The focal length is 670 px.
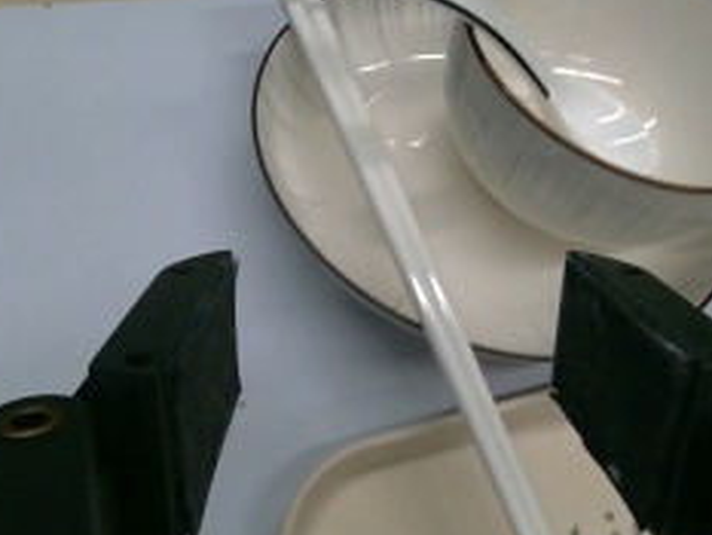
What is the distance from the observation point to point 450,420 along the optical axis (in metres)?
0.198

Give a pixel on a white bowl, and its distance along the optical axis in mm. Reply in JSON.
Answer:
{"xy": [624, 99], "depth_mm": 256}

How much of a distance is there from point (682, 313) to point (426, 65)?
0.737 feet

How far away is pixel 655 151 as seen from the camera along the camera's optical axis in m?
0.247

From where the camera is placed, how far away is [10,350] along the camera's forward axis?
200 mm

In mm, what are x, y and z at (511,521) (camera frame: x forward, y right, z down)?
(167, 40, 65)

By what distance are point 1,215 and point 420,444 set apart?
0.159m

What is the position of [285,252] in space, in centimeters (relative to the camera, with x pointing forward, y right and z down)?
(23.8, -2.5, -0.5)

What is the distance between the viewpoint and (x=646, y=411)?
0.083 metres

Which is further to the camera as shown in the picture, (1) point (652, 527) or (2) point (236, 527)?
(2) point (236, 527)

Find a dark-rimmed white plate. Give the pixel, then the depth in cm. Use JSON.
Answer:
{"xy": [313, 163], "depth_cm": 24.8}

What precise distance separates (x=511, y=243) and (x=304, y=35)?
107mm

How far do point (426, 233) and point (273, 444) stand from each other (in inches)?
3.73

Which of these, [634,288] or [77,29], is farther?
[77,29]

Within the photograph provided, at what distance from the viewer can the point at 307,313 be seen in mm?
225

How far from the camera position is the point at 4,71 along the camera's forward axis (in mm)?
262

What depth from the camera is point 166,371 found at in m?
0.075

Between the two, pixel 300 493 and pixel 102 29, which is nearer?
pixel 300 493

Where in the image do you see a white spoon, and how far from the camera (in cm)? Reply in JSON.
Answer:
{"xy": [466, 10], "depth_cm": 19.4}

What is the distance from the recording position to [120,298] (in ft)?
0.713
